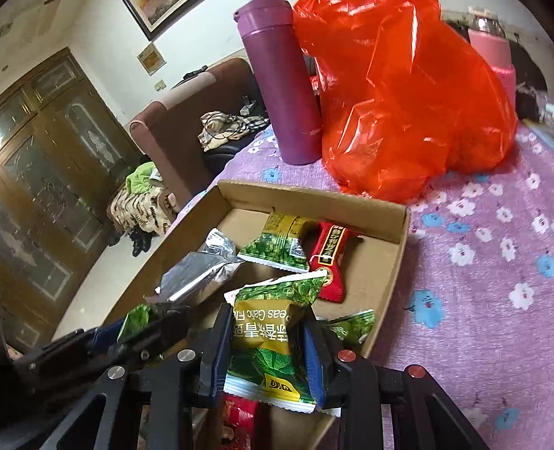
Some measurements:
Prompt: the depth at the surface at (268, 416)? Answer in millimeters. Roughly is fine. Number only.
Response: 113

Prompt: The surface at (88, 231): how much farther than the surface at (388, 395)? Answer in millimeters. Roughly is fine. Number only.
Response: 2201

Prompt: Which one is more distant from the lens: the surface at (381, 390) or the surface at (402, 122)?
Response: surface at (402, 122)

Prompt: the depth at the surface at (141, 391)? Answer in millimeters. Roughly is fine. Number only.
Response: 54

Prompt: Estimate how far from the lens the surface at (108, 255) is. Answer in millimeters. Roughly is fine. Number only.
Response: 2219

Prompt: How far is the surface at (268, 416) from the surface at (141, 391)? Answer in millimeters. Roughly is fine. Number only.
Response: 97

